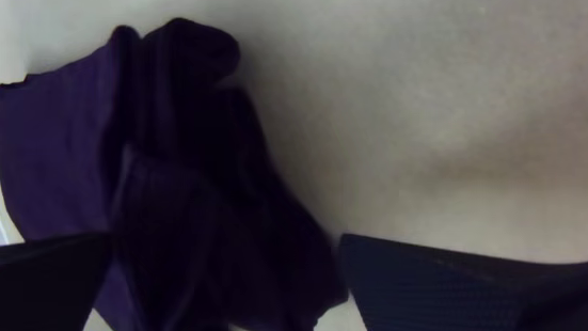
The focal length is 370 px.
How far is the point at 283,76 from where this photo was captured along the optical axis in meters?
0.15

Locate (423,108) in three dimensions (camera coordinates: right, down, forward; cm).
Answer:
(4.7, -2.0, 12.5)

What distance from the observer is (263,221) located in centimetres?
14.7

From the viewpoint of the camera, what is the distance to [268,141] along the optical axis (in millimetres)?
164

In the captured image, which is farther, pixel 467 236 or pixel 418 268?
pixel 467 236

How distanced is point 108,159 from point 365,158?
3.78 inches

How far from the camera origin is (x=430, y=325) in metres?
0.07

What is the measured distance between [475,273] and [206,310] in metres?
0.10

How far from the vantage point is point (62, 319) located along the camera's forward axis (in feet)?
0.22

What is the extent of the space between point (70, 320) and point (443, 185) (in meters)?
0.13

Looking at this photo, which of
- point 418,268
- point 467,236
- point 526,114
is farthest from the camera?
point 467,236

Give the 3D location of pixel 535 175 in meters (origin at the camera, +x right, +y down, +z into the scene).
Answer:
(0.087, 0.005, 0.110)

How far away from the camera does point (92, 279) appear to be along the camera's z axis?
0.08 meters

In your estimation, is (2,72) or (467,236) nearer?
(467,236)

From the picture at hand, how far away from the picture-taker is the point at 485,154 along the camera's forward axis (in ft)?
0.39

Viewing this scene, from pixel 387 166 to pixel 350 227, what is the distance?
0.03 metres

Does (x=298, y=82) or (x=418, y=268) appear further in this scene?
(x=298, y=82)

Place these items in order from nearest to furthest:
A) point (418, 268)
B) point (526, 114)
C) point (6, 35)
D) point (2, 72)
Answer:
point (418, 268) < point (526, 114) < point (6, 35) < point (2, 72)

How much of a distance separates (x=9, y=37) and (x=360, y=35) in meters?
0.38

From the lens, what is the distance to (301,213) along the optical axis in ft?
0.53

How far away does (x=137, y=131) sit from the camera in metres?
0.12

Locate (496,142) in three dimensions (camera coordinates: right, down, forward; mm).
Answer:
(72, -7, 115)

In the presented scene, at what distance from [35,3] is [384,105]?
0.992 feet
